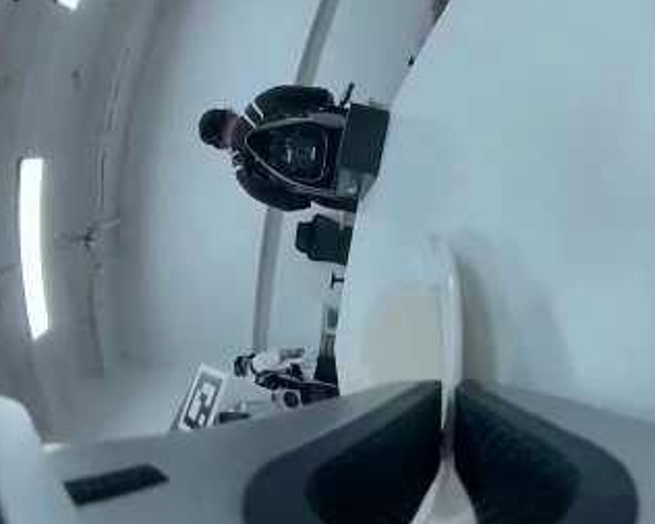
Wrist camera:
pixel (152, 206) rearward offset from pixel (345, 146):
2.57 m
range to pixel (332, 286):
3.20 m
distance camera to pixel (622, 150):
0.06 m
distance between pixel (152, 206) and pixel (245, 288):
1.23 m
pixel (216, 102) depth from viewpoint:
2.85 m
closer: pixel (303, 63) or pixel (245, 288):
pixel (303, 63)
